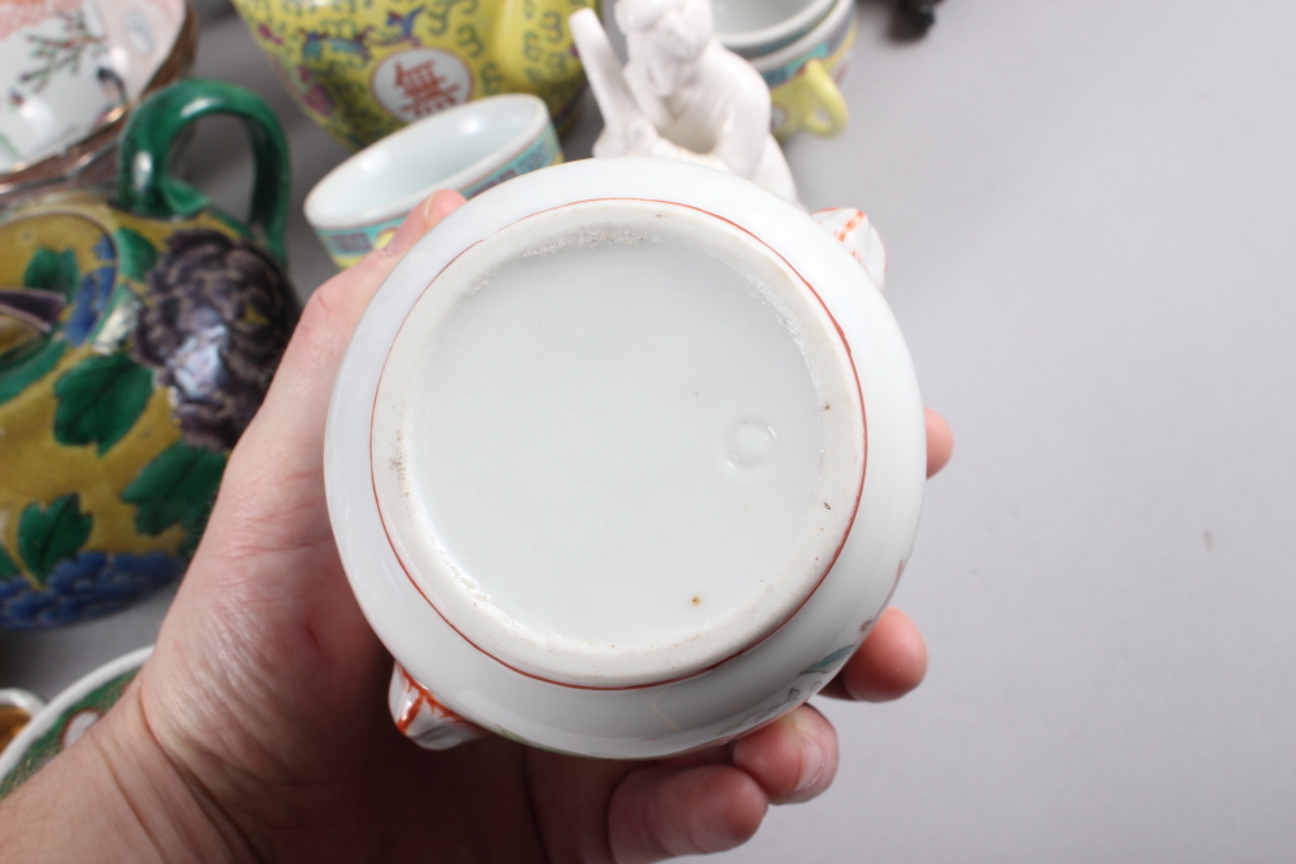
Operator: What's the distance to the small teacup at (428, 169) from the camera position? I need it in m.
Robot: About 0.333 metres from the camera.
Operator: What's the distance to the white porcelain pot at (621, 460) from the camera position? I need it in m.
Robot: About 0.184 metres from the camera.
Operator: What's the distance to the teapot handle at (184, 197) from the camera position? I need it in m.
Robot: About 0.297 metres from the camera.
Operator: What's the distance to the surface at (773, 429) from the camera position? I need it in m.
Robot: About 0.182 metres from the camera.
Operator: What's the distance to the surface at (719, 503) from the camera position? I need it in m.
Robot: About 0.182 metres from the camera.
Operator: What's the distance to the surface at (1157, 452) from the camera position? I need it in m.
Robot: About 0.310 metres from the camera.
